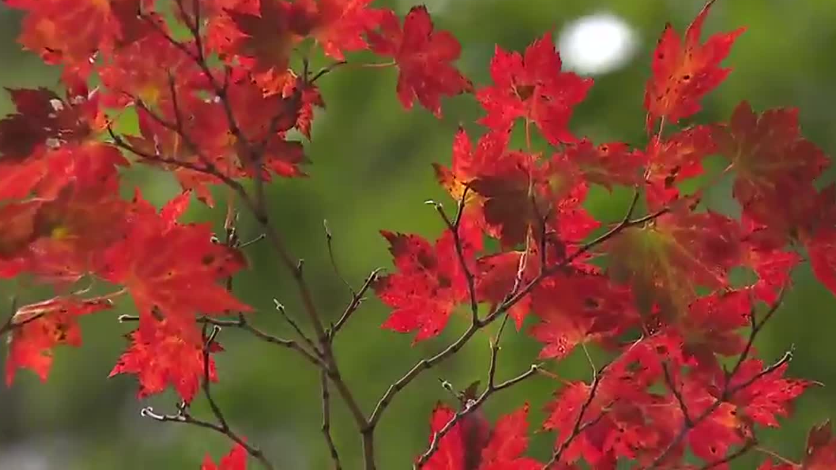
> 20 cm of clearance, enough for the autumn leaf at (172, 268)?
Yes.
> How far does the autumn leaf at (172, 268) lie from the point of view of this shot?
Close to 82.7 cm.
